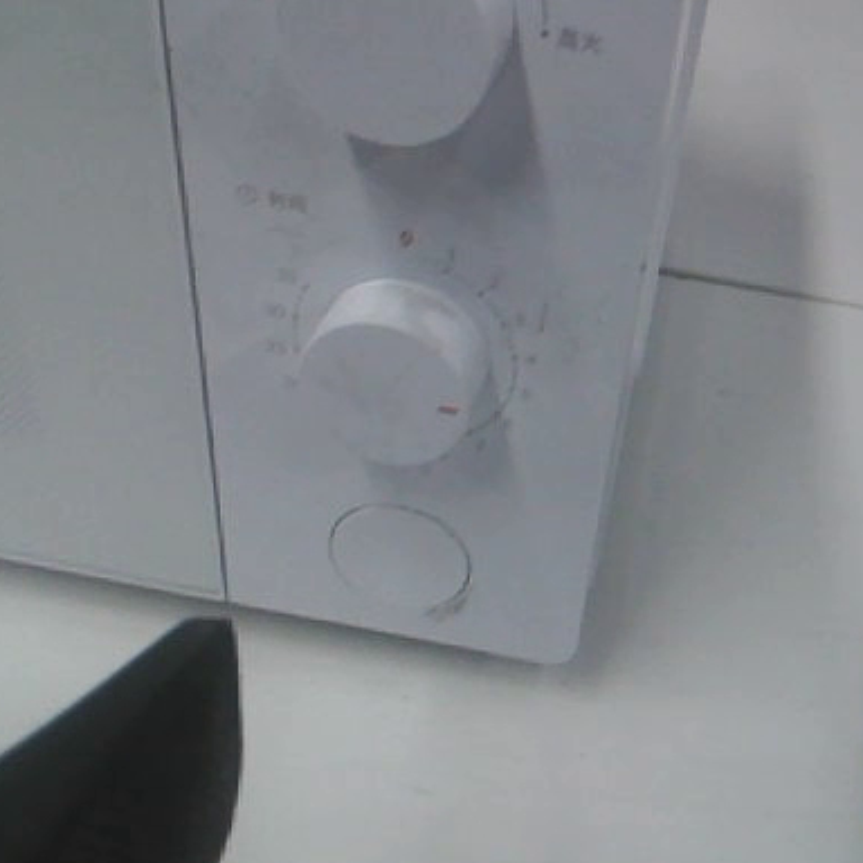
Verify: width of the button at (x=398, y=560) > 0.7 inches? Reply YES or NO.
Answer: YES.
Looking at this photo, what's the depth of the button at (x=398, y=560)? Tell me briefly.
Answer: The camera sees the button at (x=398, y=560) at a depth of 10.8 inches.
